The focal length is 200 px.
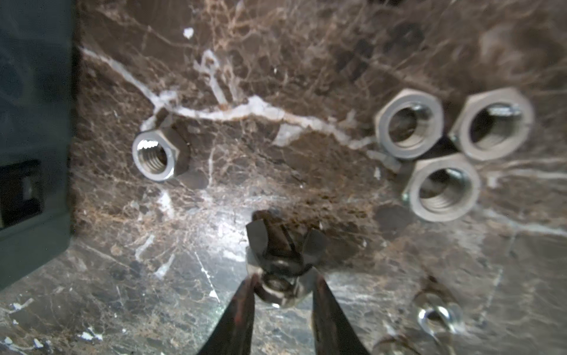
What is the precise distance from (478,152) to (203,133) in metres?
0.108

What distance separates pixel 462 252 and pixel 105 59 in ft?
0.591

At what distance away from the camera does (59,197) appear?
0.108 metres

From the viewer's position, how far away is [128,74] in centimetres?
9.0

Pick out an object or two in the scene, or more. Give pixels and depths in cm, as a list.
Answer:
- wing nut (282, 267): 9.3 cm

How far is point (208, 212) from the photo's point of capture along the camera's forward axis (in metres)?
0.105

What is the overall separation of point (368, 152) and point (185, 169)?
3.36 inches

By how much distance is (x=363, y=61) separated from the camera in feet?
0.243

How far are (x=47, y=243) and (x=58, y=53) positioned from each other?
0.305 feet

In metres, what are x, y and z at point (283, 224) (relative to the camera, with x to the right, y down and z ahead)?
(0.000, 0.022, 0.099)

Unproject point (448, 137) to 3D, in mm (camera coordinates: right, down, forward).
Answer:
(60, -13, 71)

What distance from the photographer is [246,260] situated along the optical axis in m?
0.106

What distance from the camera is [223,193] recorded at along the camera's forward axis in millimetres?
100

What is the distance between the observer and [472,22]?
66mm

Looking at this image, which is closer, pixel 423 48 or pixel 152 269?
pixel 423 48

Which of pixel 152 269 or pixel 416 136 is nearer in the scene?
pixel 416 136

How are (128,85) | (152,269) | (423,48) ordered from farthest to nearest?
(152,269) > (128,85) > (423,48)

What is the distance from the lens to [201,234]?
109 mm
